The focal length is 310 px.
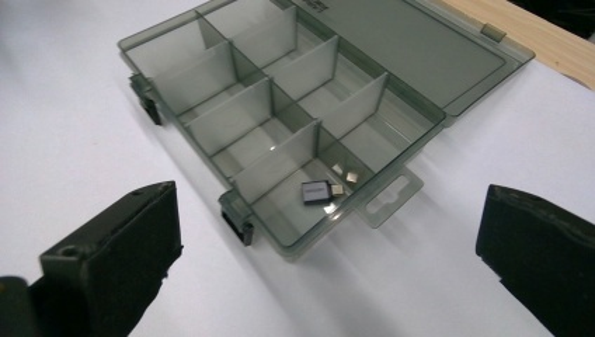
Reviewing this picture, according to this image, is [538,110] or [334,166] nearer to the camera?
[334,166]

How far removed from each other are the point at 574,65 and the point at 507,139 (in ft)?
0.414

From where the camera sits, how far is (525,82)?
9.87 inches

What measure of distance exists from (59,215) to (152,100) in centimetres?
9.7

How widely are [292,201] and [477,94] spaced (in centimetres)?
16.7

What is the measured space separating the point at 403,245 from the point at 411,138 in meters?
0.081

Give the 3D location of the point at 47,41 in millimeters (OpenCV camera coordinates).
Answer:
(-235, -120, 285)

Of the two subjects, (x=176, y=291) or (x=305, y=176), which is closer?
(x=176, y=291)

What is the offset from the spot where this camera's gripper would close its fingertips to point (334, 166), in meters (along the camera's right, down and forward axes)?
(0.016, -0.010, 0.088)

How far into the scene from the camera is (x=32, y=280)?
18.0 cm

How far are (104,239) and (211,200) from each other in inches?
5.77

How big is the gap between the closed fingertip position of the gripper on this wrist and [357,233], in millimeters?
90

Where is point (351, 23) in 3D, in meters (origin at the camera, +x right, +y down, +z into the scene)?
(0.052, -0.137, 0.285)

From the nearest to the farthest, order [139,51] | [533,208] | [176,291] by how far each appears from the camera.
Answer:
[533,208] < [176,291] < [139,51]

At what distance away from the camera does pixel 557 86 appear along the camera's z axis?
0.248 meters

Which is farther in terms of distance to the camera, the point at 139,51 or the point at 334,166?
the point at 139,51

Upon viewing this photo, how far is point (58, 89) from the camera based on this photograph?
25.5cm

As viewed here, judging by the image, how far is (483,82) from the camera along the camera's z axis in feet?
0.796

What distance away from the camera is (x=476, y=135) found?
0.743 ft

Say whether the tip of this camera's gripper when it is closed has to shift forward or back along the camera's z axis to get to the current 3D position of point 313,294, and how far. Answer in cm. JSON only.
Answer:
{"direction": "forward", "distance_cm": 6.2}

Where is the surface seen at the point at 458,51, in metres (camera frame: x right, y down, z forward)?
(0.141, -0.103, 0.264)

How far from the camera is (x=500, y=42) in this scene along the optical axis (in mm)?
263

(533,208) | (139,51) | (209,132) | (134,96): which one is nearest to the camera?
(533,208)

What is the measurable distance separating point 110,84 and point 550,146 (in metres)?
0.350

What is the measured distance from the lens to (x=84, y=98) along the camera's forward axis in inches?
9.81

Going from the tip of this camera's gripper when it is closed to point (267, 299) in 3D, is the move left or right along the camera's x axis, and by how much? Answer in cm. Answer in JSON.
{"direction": "left", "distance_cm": 2.5}

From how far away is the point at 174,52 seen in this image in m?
0.241
